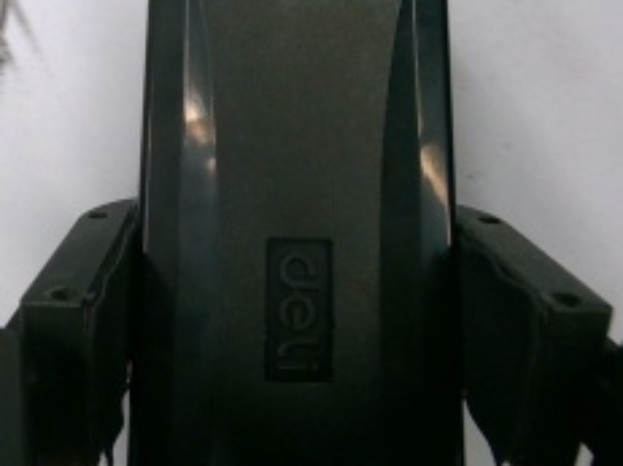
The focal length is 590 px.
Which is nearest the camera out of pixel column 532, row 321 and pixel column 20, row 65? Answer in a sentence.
Comparing how far pixel column 532, row 321 and pixel column 20, row 65 are from the camera, the nearer is pixel column 532, row 321.
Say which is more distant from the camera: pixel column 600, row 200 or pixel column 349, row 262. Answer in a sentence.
Out of pixel column 600, row 200 and pixel column 349, row 262, the one further from the camera is pixel column 600, row 200.
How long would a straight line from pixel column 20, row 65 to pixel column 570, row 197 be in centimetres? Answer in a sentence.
From pixel column 20, row 65 to pixel column 570, row 197 it is 12.0cm.
